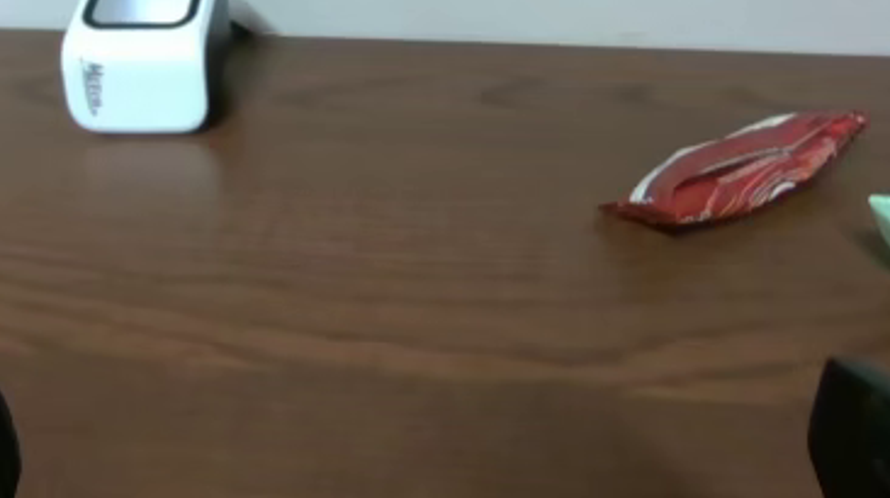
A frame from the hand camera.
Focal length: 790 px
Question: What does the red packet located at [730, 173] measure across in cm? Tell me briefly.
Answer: Around 4.1cm, I'd say.

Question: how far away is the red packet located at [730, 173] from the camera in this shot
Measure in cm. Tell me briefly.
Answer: Its depth is about 40.3cm.

